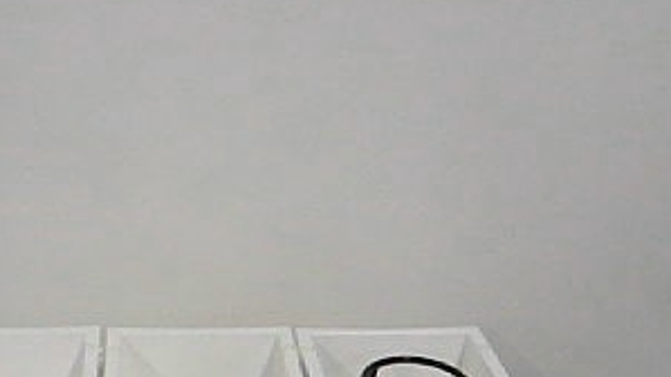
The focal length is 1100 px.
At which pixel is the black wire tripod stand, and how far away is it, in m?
(393, 360), 0.914 m
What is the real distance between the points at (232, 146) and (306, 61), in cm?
9.1
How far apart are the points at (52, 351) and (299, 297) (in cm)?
22.4
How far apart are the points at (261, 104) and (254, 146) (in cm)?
3.7
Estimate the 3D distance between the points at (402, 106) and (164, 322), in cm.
27.5
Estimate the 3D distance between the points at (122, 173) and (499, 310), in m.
0.358
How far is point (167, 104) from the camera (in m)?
0.905
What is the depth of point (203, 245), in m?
0.955
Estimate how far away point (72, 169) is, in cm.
92.2
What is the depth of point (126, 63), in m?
0.893
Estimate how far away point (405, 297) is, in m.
0.971
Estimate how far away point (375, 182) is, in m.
0.932
